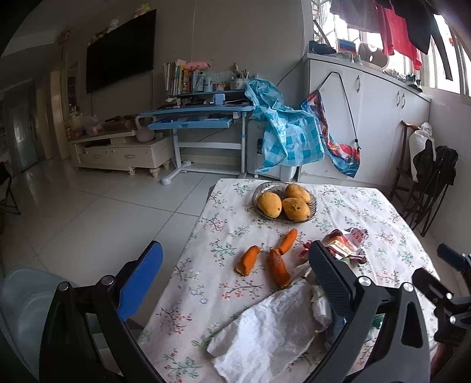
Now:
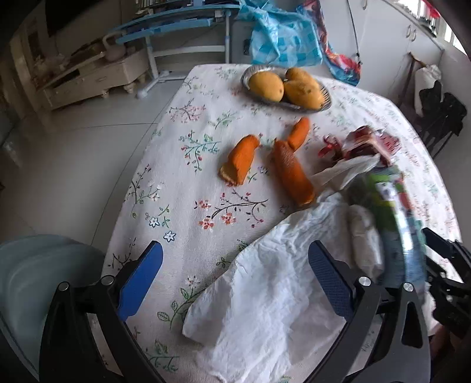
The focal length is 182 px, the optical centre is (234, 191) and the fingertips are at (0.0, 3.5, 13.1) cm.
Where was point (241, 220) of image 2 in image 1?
[246, 295]
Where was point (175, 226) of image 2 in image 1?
[207, 295]
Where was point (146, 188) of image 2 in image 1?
[188, 273]
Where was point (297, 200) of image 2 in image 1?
[280, 284]
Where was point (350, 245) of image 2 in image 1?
[310, 307]
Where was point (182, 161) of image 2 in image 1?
[212, 259]
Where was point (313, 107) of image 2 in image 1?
[301, 219]
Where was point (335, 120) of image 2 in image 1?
[319, 225]
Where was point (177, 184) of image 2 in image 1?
[209, 272]
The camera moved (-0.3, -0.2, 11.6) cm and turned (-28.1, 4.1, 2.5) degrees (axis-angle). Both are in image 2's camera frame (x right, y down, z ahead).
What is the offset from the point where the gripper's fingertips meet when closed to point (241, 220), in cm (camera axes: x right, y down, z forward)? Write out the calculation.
Match in image 1: (246, 295)
Lens distortion: too large to triangulate
Estimated depth ≈ 14.3 cm
Right of the camera = (x - centre x) · depth / focal length = (241 - 234) · 14.3 / 182 = 0.6 cm
Down from the camera = (y - centre y) · depth / focal length = (220 - 191) · 14.3 / 182 = 2.3 cm
Offset = (right, down, depth) - fingertips = (0.6, 2.3, 14.3) - (0.0, 3.5, 13.1) = (0.6, -1.2, 1.2) cm
If I closed now, would that point be between the fingertips? no
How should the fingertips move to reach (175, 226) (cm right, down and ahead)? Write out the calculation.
Match in image 1: (207, 295)
Lens distortion: too large to triangulate
Estimated depth ≈ 13.7 cm
Right of the camera ≈ -4.6 cm
Down from the camera ≈ 2.7 cm
Offset = (right, down, depth) - fingertips = (-4.6, 2.7, 13.7) - (0.0, 3.5, 13.1) = (-4.6, -0.8, 0.6) cm
If I closed now, would that point be between the fingertips? maybe
